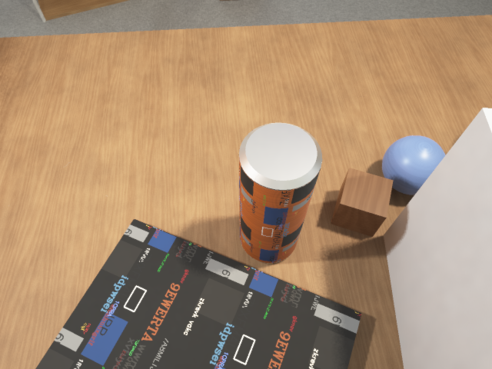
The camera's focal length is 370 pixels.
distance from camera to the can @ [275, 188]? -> Approx. 224 mm
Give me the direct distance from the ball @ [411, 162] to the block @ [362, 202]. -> Approx. 60 mm
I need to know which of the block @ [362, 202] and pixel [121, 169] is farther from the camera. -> Pixel [121, 169]
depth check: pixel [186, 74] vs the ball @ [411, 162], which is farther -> Pixel [186, 74]
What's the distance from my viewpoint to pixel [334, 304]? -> Approx. 300 mm
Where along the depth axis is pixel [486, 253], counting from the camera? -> Approx. 197 mm
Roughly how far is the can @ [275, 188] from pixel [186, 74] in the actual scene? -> Approx. 290 mm
